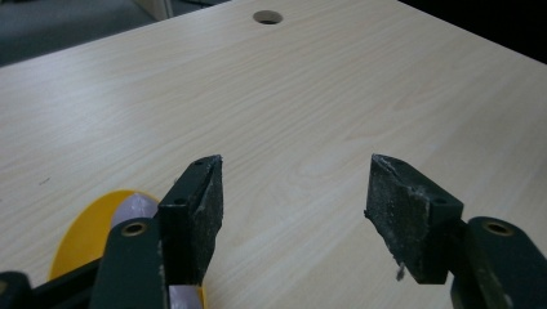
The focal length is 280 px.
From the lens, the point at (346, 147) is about 0.293 m away.
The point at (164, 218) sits 0.069 m from the camera.
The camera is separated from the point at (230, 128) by 0.300 m.
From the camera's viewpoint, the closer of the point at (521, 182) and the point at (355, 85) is the point at (521, 182).
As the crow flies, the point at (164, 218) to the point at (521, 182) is 0.348 m.
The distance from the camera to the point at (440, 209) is 0.069 m.
